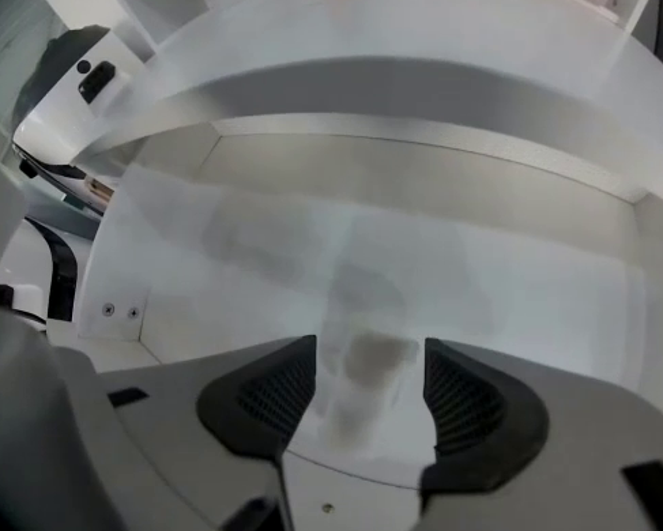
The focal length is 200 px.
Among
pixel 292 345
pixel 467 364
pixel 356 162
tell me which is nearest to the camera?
pixel 467 364

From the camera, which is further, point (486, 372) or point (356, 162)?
point (356, 162)

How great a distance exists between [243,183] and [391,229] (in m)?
0.145

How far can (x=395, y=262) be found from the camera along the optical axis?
12.9 cm

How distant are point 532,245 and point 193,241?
0.284 meters

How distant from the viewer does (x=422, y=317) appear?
0.118m

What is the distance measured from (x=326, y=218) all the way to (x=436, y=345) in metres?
0.111

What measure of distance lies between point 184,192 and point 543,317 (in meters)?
0.347

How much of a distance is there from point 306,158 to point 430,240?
0.125 m

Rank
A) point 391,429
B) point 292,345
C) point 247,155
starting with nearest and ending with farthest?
point 292,345, point 391,429, point 247,155

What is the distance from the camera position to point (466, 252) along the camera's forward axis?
4.53 inches

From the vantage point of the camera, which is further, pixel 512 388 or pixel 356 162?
pixel 356 162

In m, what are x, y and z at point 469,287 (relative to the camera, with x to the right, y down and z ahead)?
(0.085, 0.016, 0.111)

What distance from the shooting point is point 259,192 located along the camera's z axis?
0.174m

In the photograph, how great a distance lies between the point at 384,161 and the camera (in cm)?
14.5

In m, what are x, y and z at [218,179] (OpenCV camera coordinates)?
(-0.120, -0.085, 0.196)

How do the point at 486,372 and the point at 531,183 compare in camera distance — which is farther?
the point at 531,183

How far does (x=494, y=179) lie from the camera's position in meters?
0.115

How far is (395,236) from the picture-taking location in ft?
0.434

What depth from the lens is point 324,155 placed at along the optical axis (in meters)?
0.163

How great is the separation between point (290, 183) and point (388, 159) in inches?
3.29

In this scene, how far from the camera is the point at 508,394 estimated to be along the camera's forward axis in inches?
1.58

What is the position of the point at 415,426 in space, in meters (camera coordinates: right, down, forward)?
(0.048, 0.104, 0.107)
